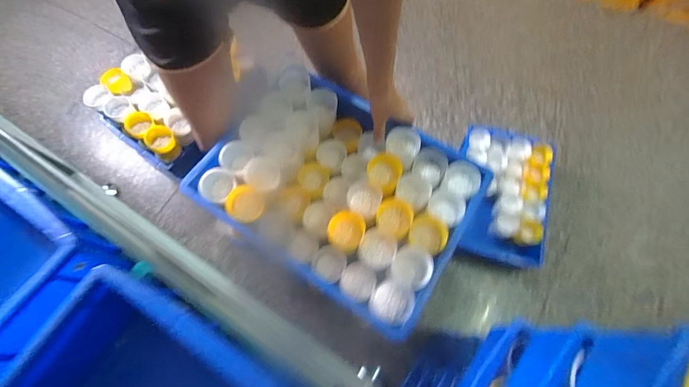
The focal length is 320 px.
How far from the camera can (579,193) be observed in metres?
1.020

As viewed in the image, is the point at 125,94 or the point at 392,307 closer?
the point at 392,307

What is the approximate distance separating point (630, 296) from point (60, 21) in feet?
7.510

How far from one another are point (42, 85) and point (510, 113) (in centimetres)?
173.6

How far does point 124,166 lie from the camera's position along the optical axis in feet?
3.643

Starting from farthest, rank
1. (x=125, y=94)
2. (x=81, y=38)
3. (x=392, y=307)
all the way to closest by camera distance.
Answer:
(x=81, y=38), (x=125, y=94), (x=392, y=307)

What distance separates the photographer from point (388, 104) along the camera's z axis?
0.541 m

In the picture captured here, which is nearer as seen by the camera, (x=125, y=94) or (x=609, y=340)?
(x=609, y=340)

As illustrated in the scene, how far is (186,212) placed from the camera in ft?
3.461

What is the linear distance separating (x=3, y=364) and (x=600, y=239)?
1267mm

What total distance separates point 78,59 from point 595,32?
1.971 metres

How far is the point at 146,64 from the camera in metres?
0.850

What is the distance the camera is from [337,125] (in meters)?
0.691

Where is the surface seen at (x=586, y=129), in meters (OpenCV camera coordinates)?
(0.815, -0.215, 1.086)

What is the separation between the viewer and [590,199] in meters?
1.004

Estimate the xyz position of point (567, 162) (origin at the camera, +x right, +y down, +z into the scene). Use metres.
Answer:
(0.734, -0.103, 1.061)

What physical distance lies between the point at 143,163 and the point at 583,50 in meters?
1.607

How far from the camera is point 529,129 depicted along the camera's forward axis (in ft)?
3.643

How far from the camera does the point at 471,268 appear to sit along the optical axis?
37.78 inches

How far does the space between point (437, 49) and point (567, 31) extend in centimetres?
47.6

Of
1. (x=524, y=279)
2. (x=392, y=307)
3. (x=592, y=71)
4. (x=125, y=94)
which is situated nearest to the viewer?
(x=392, y=307)

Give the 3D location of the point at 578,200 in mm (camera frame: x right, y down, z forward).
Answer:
(734, 21, 1009)

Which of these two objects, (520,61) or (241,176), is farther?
(520,61)
